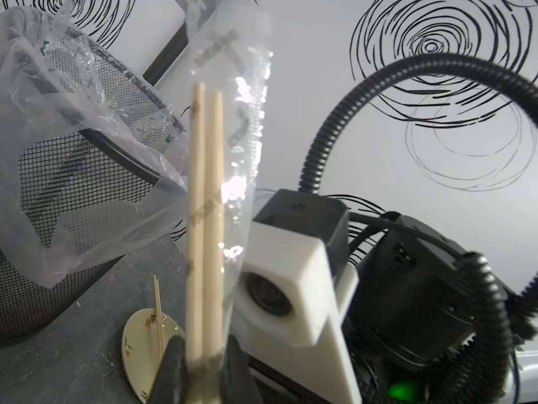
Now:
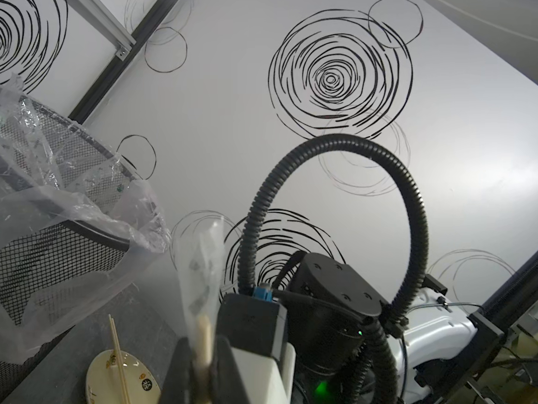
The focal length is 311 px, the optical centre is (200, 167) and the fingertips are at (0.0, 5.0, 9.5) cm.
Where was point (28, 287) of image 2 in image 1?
[57, 209]
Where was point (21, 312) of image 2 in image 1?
[50, 235]
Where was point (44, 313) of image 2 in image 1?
[73, 240]
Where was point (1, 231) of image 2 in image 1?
[25, 134]
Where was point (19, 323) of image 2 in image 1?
[48, 245]
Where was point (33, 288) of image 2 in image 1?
[62, 211]
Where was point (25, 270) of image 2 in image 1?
[55, 189]
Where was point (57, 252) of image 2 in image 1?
[86, 174]
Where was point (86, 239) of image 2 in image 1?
[114, 162]
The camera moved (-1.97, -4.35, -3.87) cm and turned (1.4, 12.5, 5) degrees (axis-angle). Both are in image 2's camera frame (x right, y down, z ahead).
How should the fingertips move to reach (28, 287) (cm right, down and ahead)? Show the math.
Same point in image 1: (57, 209)
Lens distortion: small
With the camera's turn undone = (57, 209) rotated by (-1.4, -12.5, -5) degrees = (-31, 241)
Disparity in x = -31 - 28 = -59 px
Pixels from centre = -31 - 200 = -231 px
Depth = (focal length * move right - pixels from centre * move ahead) / disparity = (311 * (-1.97) - (-231) * (-3.87)) / (-59) = (-612.67 - 893.97) / (-59) = -1506.64 / (-59) = 25.5 cm
Right of the camera ≈ -14.1 cm
Down from the camera ≈ 9.3 cm
Offset = (right, down, depth) - fingertips = (-14.1, 9.3, 25.5) - (0.0, 5.0, 9.5) = (-14.1, 4.3, 16.0) cm
Between the fingers? no
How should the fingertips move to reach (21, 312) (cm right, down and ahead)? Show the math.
Same point in image 1: (50, 235)
Lens distortion: small
With the camera's turn undone = (50, 235) rotated by (-1.4, -12.5, -5) degrees = (-38, 272)
Disparity in x = -38 - 21 = -59 px
Pixels from centre = -38 - 200 = -238 px
Depth = (focal length * move right - pixels from centre * move ahead) / disparity = (311 * (-1.97) - (-238) * (-3.87)) / (-59) = (-612.67 - 921.06) / (-59) = -1533.73 / (-59) = 26.0 cm
Right of the camera ≈ -15.0 cm
Down from the camera ≈ 11.4 cm
Offset = (right, down, depth) - fingertips = (-15.0, 11.4, 26.0) - (0.0, 5.0, 9.5) = (-15.0, 6.4, 16.5) cm
Between the fingers? no
